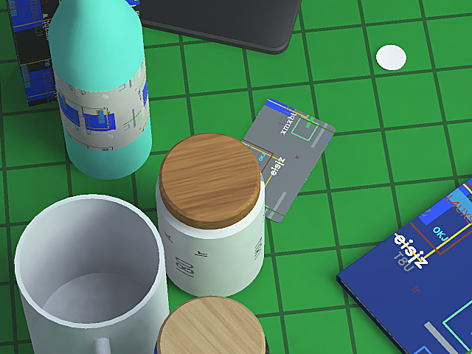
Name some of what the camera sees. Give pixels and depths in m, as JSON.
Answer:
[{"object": "coin", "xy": [391, 57], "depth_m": 1.358}]

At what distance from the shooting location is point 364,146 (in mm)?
1325

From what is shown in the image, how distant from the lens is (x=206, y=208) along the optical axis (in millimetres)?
1175

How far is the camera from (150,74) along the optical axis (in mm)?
1355

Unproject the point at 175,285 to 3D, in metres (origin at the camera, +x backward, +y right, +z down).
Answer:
(-1.273, -0.040, 0.073)

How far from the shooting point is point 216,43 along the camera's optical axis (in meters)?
1.368

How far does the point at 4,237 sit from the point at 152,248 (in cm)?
14.2

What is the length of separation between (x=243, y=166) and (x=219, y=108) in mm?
158

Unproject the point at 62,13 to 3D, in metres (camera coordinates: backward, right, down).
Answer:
(-1.178, -0.108, -0.101)

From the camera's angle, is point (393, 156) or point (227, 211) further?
point (393, 156)

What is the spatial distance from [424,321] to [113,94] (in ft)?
0.829

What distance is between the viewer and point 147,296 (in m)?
1.150

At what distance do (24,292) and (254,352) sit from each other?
0.157 metres

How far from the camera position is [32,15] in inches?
49.10

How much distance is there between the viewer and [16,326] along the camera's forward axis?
4.131 ft

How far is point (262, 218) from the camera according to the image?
1.217 m

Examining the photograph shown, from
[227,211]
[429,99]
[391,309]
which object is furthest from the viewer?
[429,99]

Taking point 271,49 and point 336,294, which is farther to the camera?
point 271,49
